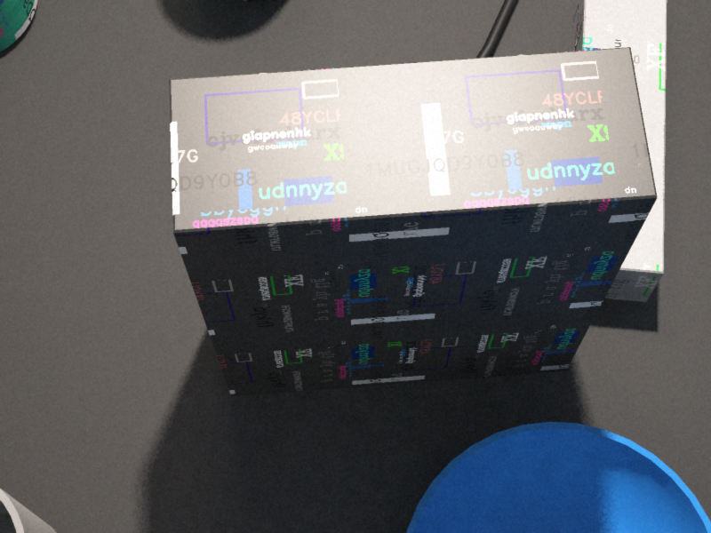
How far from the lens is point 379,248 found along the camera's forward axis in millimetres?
468

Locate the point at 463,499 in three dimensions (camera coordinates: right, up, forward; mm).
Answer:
(50, -109, 600)

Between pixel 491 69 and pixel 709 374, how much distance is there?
254 millimetres

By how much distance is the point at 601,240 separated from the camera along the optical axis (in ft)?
1.569

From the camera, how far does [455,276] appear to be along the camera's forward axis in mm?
503

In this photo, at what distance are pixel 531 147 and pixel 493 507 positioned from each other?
0.729ft

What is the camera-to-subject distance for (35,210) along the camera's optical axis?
2.218ft

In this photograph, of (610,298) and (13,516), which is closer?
(13,516)

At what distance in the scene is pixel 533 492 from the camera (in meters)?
0.611

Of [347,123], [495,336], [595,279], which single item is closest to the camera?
[347,123]

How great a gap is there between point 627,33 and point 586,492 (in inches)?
9.32

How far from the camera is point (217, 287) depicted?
1.618 ft

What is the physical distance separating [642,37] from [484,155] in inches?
9.83

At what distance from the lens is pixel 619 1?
2.202 ft

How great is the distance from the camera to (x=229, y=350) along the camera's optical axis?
1.864ft

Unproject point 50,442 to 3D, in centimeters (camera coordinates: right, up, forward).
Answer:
(-15.0, -8.7, 63.1)

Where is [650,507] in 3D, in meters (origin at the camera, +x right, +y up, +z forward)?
(0.137, -0.112, 0.597)

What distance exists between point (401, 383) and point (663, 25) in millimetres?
231

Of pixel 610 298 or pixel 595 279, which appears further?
pixel 610 298

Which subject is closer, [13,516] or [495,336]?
[13,516]

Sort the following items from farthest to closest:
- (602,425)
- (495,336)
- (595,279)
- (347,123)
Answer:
1. (602,425)
2. (495,336)
3. (595,279)
4. (347,123)

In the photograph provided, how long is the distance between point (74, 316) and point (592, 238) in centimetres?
29.5

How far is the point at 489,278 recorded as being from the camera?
50.8cm
